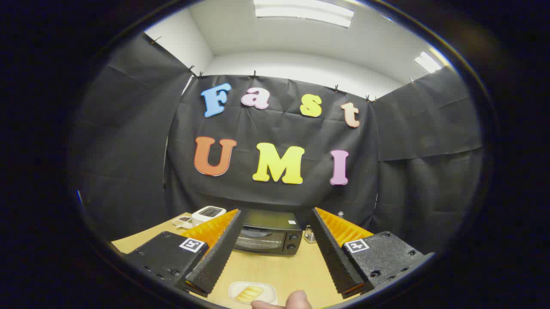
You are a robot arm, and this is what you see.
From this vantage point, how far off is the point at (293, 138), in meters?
Looking through the camera, the point at (293, 138) is about 1.020 m away.
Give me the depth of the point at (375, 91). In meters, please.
The point at (375, 91) is at a depth of 1.191 m.
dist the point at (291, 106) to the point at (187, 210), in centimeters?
Between the point at (291, 106) and the point at (187, 210), the distance is 125.0 cm.
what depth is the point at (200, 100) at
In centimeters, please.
The point at (200, 100) is at a depth of 97.2 cm.
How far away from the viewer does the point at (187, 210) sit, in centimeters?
From where the picture was taken, the point at (187, 210) is about 83.7 cm away.
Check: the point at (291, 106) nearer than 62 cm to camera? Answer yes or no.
No.
